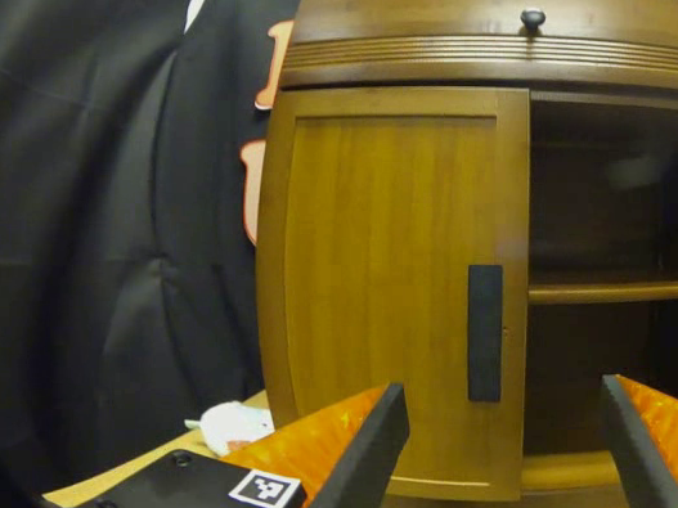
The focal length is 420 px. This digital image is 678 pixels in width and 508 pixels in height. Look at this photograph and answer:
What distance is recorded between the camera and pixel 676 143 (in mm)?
446

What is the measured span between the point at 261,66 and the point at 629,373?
4.006 ft

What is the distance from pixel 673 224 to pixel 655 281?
25.9 centimetres

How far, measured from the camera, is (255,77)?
3.385 ft

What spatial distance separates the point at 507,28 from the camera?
0.34m

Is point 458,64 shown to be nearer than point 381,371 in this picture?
Yes

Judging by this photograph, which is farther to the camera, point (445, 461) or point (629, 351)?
point (629, 351)

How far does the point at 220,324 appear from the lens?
114.5 cm

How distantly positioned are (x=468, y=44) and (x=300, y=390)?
465 millimetres

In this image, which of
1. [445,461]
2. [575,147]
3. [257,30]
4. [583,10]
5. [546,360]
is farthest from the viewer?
[257,30]

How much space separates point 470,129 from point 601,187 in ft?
1.32

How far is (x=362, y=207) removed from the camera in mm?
411

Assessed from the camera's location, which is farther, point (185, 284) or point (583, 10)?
point (185, 284)

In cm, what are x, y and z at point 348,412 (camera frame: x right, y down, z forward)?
(-0.1, 6.4, 14.0)

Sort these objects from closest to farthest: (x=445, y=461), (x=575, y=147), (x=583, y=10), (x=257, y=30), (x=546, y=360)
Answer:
(x=583, y=10) < (x=445, y=461) < (x=575, y=147) < (x=546, y=360) < (x=257, y=30)

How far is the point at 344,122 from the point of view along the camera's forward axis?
411 mm

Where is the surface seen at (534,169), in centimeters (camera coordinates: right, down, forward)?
(33.6, -16.7, 64.0)

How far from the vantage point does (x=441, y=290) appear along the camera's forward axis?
0.39 meters

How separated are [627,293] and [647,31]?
1.084 ft

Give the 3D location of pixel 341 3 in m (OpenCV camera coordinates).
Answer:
(-0.026, -0.335, 0.420)

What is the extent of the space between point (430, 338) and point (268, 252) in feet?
0.64

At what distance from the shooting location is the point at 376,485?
115 mm

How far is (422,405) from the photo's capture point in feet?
1.33
